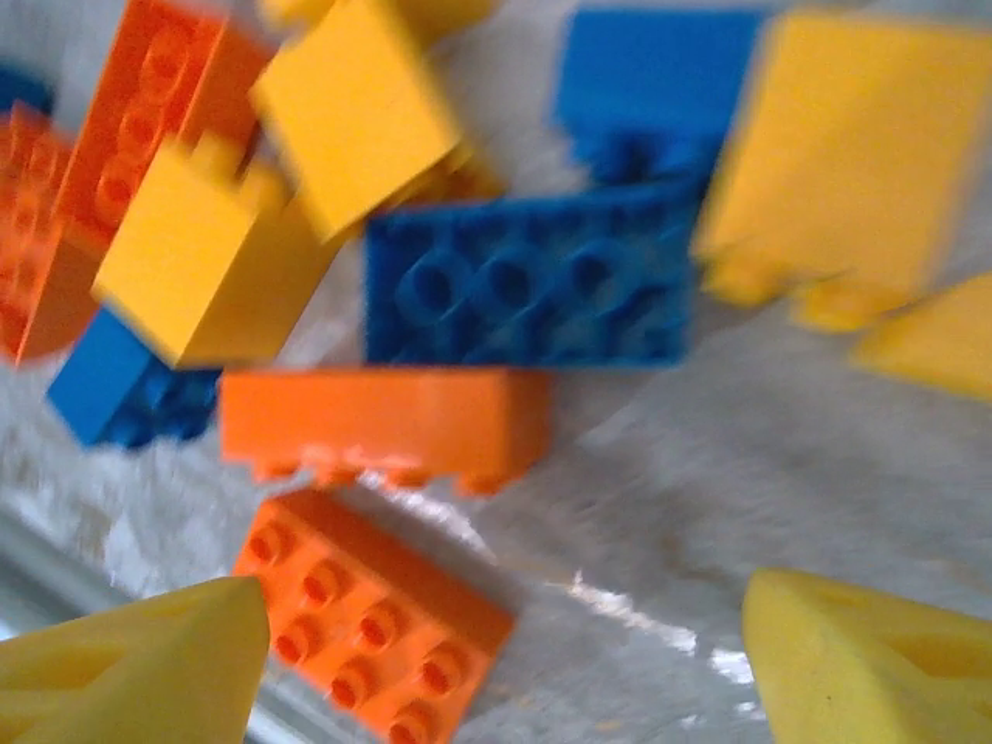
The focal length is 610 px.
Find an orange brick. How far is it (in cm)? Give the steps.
Pixel: (383, 631)
Edge pixels: (246, 543), (473, 693)
Apparent span = sqrt((473 - 246)^2 + (693 - 543)^2) = 272 px
Actual span ≈ 6.1 cm
Depth = focal length * actual span / apparent span = 610 * 6.1 / 272 = 13.7 cm
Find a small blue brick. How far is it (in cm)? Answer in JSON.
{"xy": [115, 394], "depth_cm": 13.8}
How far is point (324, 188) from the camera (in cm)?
11.9
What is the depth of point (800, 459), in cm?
12.0
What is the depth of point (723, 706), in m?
0.12
